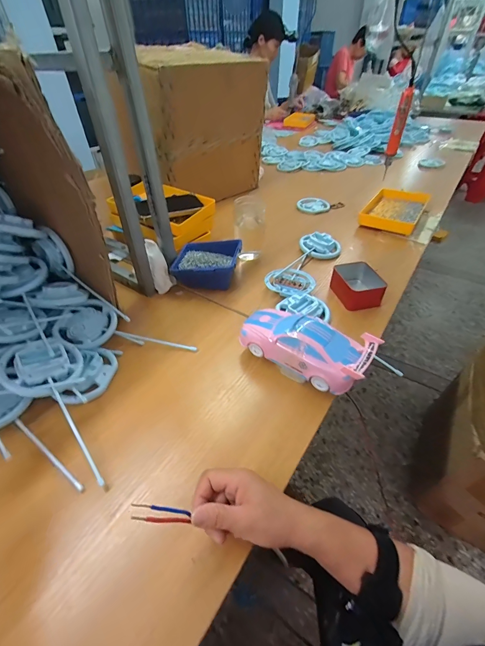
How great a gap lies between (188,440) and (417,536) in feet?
3.177

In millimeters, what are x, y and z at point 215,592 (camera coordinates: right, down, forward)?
(-28, 275, 309)

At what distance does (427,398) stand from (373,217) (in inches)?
34.08

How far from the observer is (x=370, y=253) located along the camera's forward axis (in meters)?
0.813

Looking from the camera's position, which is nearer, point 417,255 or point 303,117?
point 417,255

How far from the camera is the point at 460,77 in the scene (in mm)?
1623

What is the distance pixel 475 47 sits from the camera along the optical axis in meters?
1.516

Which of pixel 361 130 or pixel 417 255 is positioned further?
pixel 361 130

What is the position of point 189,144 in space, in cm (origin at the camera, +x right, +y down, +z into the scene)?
(-14.1, -47.8, 80.8)

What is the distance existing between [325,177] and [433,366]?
964 millimetres

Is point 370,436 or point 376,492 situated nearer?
point 376,492

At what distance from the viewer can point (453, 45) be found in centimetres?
162.5

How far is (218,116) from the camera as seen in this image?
80.1 centimetres

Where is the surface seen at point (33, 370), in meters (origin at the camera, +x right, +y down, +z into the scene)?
(-0.295, 0.068, 0.427)

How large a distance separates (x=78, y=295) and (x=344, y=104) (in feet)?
5.900

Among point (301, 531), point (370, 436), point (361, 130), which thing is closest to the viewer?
point (301, 531)

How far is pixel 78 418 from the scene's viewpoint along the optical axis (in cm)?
44.3

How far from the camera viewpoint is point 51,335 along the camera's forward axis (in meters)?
0.521

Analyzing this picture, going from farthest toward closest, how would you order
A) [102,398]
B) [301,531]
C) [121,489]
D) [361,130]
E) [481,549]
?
1. [361,130]
2. [481,549]
3. [102,398]
4. [121,489]
5. [301,531]

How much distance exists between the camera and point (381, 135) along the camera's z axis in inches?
45.32

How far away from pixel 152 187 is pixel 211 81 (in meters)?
0.394

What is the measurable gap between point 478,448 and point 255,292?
2.222 ft

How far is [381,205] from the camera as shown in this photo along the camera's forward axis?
0.863 m
